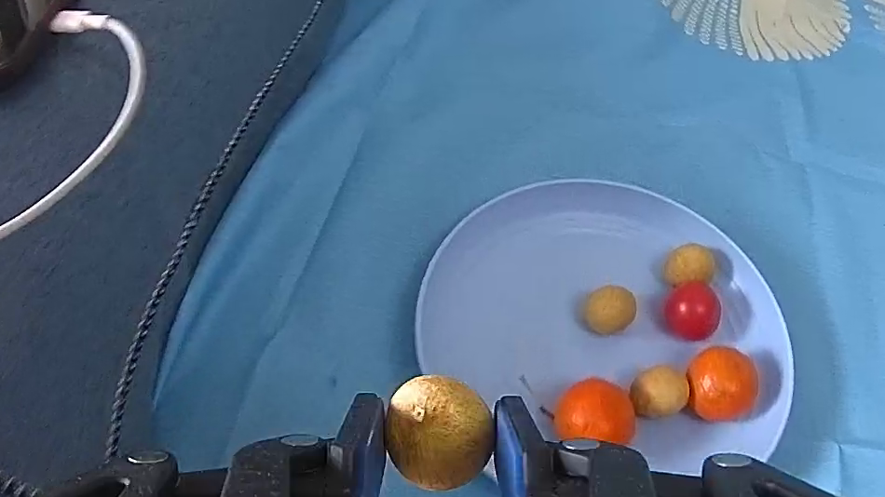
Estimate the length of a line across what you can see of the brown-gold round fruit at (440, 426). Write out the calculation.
True size ≈ 2.3 cm
Edge pixels: (440, 375), (440, 490)
Size in the image = 490 − 375 = 115 px
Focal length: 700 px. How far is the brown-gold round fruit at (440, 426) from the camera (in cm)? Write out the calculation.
Depth = focal length × true size / size in the image = 700 × 2.3 / 115 = 14.0 cm
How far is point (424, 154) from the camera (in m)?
0.432
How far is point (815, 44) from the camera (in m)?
0.535
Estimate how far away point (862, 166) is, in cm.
45.7
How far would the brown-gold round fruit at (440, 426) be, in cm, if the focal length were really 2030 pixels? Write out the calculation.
Depth = focal length × true size / size in the image = 2030 × 2.3 / 115 = 40.6 cm
